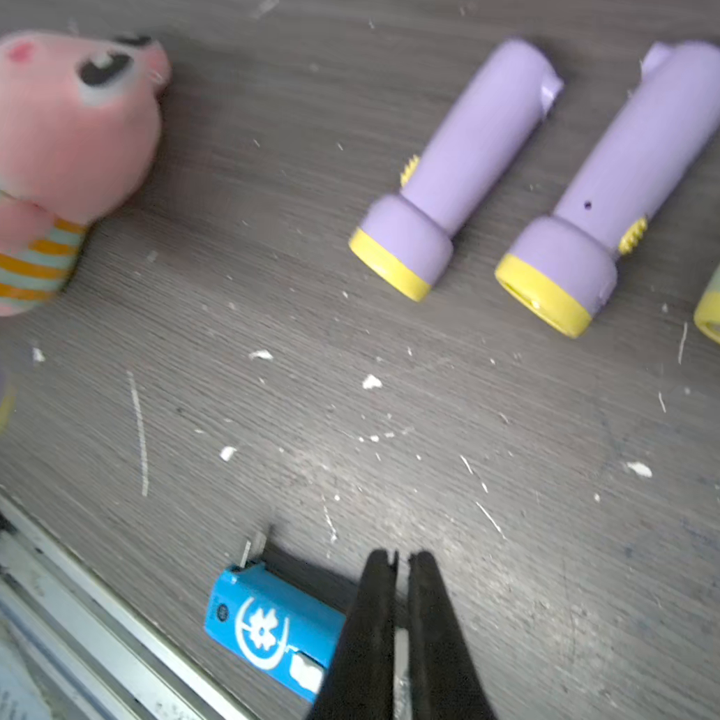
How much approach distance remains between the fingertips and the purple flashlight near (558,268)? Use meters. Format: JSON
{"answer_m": 0.112}
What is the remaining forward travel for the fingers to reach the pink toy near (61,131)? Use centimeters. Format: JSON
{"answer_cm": 20.9}
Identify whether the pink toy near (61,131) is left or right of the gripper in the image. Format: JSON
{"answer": "left"}
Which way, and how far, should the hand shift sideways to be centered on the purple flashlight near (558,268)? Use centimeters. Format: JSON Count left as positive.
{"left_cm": -5.8}
